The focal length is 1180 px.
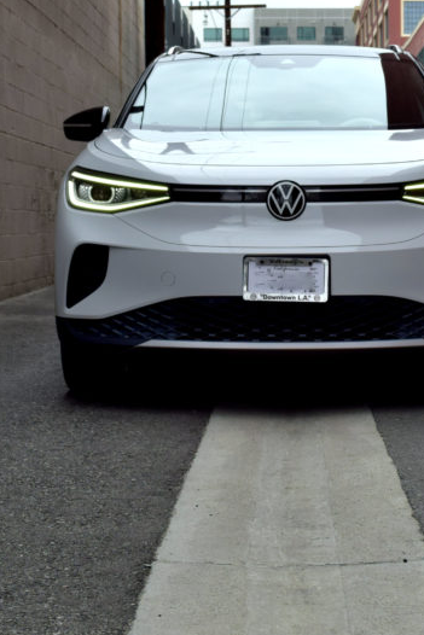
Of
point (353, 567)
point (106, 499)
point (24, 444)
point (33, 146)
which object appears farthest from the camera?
point (33, 146)

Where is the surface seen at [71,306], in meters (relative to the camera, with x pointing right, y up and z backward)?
(-0.54, 0.05, -4.67)

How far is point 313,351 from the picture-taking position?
447 cm

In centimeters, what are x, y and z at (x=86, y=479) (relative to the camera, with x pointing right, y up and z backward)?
(-38, -49, -369)

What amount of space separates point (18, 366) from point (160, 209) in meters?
1.75

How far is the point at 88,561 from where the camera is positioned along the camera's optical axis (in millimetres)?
2917

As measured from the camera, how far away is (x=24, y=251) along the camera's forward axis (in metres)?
11.1

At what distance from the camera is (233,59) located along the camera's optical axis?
597 cm

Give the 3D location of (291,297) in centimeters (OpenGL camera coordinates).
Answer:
(30, 7, -443)

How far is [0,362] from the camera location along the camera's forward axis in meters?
6.13

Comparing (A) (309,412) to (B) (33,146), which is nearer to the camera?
(A) (309,412)

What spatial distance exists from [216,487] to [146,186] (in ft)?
4.83

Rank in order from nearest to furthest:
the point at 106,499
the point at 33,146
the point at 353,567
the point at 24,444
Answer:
the point at 353,567
the point at 106,499
the point at 24,444
the point at 33,146

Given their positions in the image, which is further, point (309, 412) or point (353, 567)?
point (309, 412)

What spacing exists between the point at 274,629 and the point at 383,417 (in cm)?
218

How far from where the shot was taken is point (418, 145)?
4781 millimetres

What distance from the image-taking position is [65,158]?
1336cm

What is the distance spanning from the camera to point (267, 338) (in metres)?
4.50

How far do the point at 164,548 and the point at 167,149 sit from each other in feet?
7.35

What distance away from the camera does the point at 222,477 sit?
12.1 feet

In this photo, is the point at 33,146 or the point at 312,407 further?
the point at 33,146

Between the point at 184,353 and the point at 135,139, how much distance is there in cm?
103

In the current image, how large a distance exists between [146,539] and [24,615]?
0.58 m
